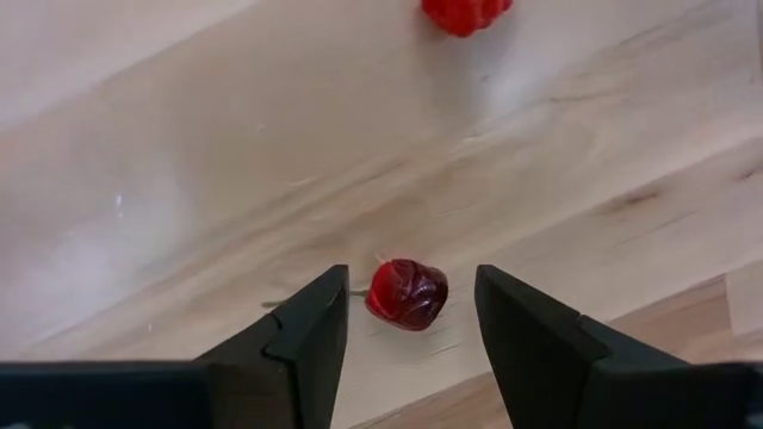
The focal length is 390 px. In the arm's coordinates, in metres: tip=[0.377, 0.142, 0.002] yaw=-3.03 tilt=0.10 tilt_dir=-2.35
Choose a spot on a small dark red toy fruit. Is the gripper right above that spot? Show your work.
Small dark red toy fruit: pixel (407, 297)
Where the gripper would land: (419, 284)
Error right in the image ≈ -0.004 m
Error up in the image ≈ -0.003 m
Image right, in the arm's axes = (cos(yaw), sin(yaw)) = (cos(-3.03), sin(-3.03)) = (-0.994, -0.111)
Image up, in the arm's axes = (-sin(yaw), cos(yaw)) = (0.111, -0.994)
Move = error right · image right + error up · image up = -0.004 · (-0.994, -0.111) + (-0.003) · (0.111, -0.994) = (0.004, 0.003) m
New position = tip + move = (0.377, 0.142) + (0.004, 0.003) = (0.381, 0.145) m
Distance to move = √(0.004² + 0.003²) = 0.005 m
Lined up (within 0.02 m)? 0.005 < 0.02, so yes
